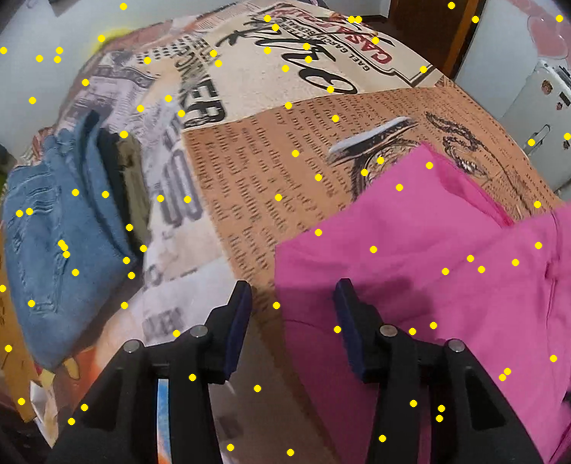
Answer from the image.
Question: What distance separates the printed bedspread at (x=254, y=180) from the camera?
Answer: The printed bedspread at (x=254, y=180) appears at a camera distance of 16.8 cm.

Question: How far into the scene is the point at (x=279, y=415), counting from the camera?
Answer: The camera is separated from the point at (x=279, y=415) by 9.4 cm.

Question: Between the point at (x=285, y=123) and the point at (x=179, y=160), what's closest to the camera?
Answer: Looking at the point at (x=285, y=123) and the point at (x=179, y=160), what sits nearer the lens is the point at (x=179, y=160).

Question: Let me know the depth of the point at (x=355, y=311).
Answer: The point at (x=355, y=311) is at a depth of 8.9 cm.

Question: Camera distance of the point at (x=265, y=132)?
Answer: The point at (x=265, y=132) has a depth from the camera of 18.1 cm.

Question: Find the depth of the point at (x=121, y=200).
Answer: From the lens, the point at (x=121, y=200) is about 18.2 cm away.

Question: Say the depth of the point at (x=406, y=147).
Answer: In camera coordinates, the point at (x=406, y=147) has a depth of 18.8 cm.

